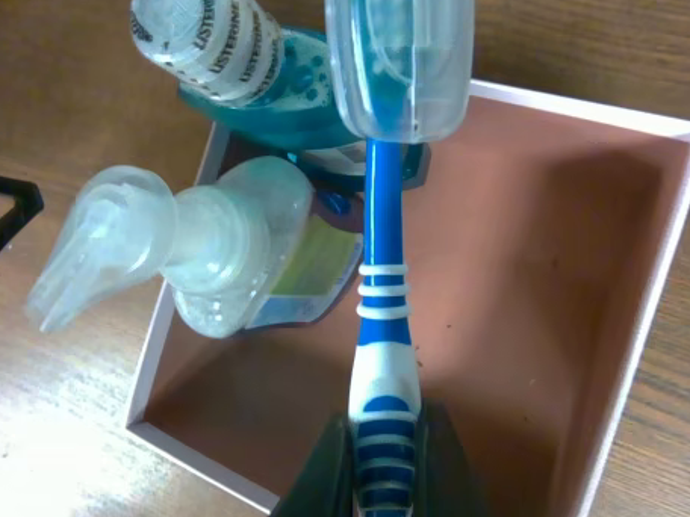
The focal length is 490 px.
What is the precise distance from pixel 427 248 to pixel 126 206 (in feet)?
0.573

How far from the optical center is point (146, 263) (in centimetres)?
15.0

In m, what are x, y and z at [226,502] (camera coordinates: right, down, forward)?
(-0.074, 0.154, 0.310)

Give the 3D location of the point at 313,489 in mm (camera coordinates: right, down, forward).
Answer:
(-4, 30, 65)

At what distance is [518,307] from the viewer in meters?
0.259

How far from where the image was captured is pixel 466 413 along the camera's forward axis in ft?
0.866

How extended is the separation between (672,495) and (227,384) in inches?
9.43

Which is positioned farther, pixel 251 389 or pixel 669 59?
pixel 251 389

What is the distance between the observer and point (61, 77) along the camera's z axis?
1.269 ft

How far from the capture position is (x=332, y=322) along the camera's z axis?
0.295 m

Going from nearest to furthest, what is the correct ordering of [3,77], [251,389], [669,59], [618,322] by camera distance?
[618,322]
[669,59]
[251,389]
[3,77]

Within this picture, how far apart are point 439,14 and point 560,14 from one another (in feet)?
0.756

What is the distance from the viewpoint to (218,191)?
0.183 m

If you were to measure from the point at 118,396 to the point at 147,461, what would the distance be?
0.160ft

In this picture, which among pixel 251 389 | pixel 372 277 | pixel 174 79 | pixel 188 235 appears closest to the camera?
pixel 372 277

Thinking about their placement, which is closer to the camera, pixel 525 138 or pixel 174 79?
pixel 525 138

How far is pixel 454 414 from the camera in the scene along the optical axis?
26.6 cm

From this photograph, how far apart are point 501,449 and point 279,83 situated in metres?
0.212

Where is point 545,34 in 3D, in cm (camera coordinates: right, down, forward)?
(11.2, -12.5, 26.8)

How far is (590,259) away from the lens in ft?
0.817

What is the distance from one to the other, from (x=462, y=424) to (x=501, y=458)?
0.026 m

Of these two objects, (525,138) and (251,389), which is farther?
(251,389)

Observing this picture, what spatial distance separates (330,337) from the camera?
0.967ft
